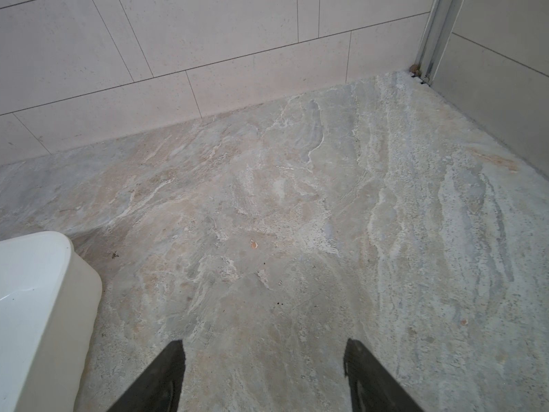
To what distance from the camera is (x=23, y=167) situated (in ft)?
1.47

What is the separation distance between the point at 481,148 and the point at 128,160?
542mm

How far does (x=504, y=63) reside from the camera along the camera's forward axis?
355 mm

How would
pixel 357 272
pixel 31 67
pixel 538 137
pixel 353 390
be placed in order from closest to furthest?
1. pixel 353 390
2. pixel 357 272
3. pixel 538 137
4. pixel 31 67

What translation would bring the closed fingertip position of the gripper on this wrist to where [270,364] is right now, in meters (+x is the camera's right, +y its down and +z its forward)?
(0.001, 0.070, 0.097)

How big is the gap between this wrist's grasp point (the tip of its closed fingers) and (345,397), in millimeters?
127

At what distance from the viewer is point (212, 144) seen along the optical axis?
403 millimetres

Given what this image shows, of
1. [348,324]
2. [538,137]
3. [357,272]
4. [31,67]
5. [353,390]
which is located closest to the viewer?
[353,390]

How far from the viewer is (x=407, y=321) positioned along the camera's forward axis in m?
0.20

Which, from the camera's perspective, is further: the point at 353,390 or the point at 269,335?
the point at 269,335

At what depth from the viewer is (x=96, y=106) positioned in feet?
1.44

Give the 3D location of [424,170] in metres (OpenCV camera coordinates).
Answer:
(0.189, -0.041, 0.303)

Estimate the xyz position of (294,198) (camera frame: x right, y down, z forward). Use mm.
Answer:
(26, -8, 300)

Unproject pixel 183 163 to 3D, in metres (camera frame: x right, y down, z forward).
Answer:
(-0.152, -0.064, 0.380)

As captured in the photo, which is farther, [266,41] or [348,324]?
[266,41]

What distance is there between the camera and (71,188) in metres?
0.38

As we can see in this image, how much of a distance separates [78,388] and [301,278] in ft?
0.72

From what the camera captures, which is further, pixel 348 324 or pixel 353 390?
pixel 348 324

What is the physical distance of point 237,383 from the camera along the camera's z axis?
182 millimetres

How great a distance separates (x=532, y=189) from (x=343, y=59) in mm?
345

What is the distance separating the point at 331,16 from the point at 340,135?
203 millimetres

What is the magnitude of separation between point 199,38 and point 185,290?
389mm

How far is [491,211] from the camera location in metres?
0.26

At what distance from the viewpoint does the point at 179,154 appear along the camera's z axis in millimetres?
399

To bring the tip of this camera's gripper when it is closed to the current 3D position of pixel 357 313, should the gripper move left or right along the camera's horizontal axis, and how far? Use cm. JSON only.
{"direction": "right", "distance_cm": 7.9}

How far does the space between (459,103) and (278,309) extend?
1.527 ft

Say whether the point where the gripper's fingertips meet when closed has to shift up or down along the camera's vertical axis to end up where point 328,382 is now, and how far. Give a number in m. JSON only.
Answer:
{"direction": "down", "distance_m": 0.074}
